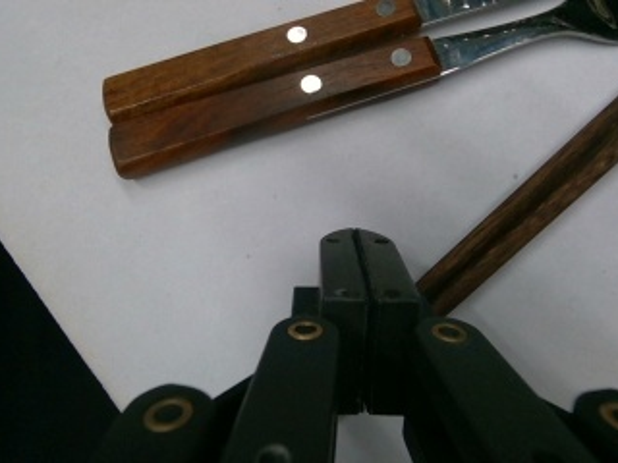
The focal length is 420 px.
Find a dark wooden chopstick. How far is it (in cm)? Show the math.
Pixel: (578, 164)
Edges: (565, 145), (596, 180)
Span in pixels = sqrt((596 - 565)^2 + (180 - 145)^2) = 47 px
Actual span ≈ 1.2 cm
Distance = focal length * actual span / span in pixels = 420 * 1.2 / 47 = 10.7 cm
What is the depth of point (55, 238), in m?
0.125
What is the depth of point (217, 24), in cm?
14.0
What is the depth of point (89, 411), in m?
0.116
